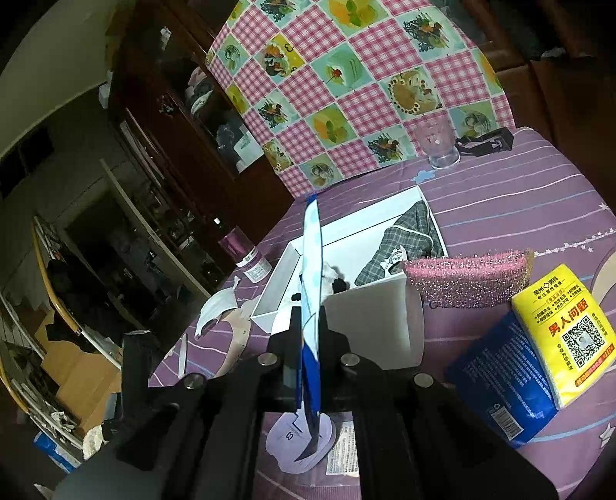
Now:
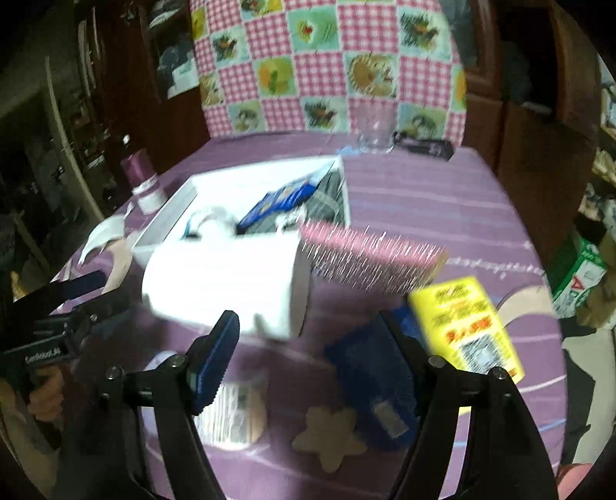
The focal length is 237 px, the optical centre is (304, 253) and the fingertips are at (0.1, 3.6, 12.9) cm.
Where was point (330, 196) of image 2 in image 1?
[423, 229]
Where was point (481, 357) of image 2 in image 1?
[582, 341]
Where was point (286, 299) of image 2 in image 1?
[406, 334]
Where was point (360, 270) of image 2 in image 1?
[465, 291]
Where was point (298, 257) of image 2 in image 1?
[408, 294]
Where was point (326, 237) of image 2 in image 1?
[429, 270]
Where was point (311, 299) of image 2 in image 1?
[427, 328]
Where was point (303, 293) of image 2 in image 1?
[420, 325]
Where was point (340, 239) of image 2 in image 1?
[441, 269]
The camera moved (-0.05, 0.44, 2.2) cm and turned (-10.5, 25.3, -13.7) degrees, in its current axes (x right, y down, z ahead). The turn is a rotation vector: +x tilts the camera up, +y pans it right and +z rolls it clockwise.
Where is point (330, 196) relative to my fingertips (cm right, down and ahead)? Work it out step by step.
In image 1: (423, 229)
Lens distortion: too large to triangulate
Estimated depth ≈ 23.3 cm
Right of the camera = (x - centre x) × depth / focal length = (330 - 304) × 23.3 / 237 = 2.6 cm
Down from the camera = (y - centre y) × depth / focal length = (196 - 253) × 23.3 / 237 = -5.6 cm
Offset = (right, down, depth) - fingertips = (2.6, -5.6, 23.3) - (0.1, 3.6, 12.9) = (2.5, -9.2, 10.4) cm
Between the fingers? no
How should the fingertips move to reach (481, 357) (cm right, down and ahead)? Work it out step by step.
In image 1: (582, 341)
Lens distortion: too large to triangulate
Estimated depth ≈ 11.3 cm
Right of the camera ≈ 11.7 cm
Down from the camera ≈ 6.9 cm
Offset = (right, down, depth) - fingertips = (11.7, 6.9, 11.3) - (0.1, 3.6, 12.9) = (11.6, 3.3, -1.6) cm
Between the fingers? no
